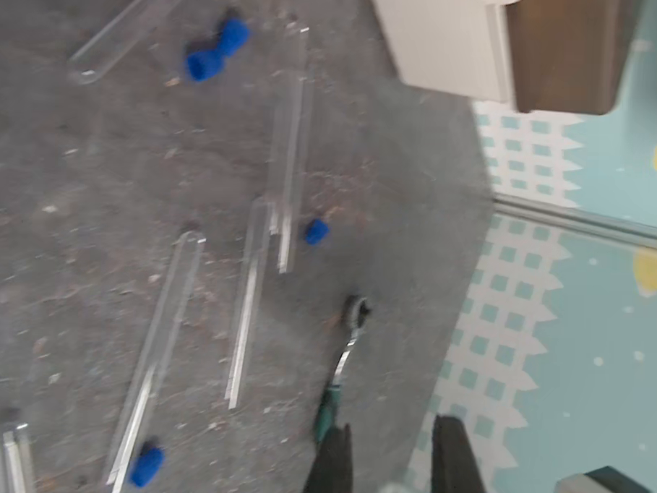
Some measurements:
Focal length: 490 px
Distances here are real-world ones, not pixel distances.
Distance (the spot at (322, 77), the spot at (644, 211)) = 27.4 inches
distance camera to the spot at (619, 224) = 33.6 inches
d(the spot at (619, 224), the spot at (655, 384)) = 10.4 inches
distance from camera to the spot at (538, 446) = 31.5 inches
